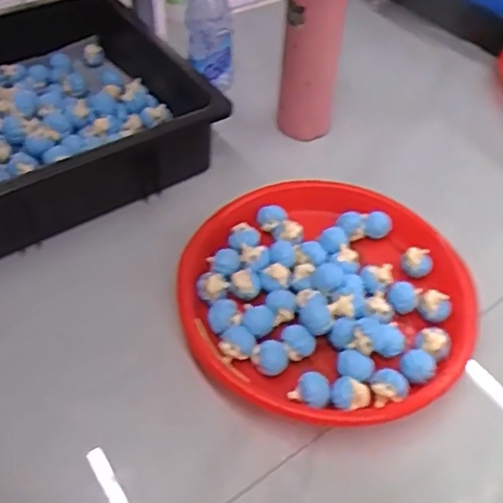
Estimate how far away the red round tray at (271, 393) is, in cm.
54.2
